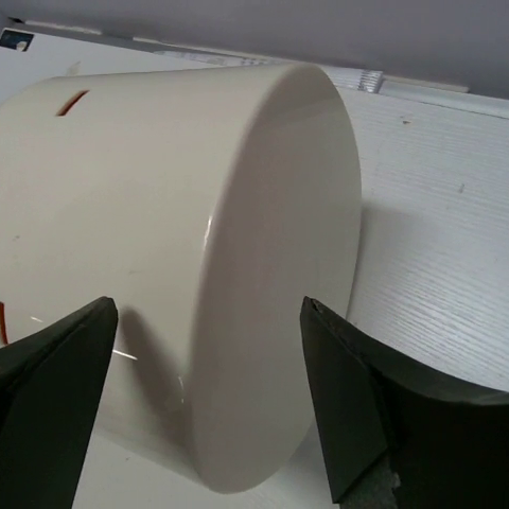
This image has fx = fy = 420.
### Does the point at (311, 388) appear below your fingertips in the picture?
yes

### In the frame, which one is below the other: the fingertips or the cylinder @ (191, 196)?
the fingertips

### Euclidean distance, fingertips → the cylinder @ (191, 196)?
roughly 4.0 centimeters

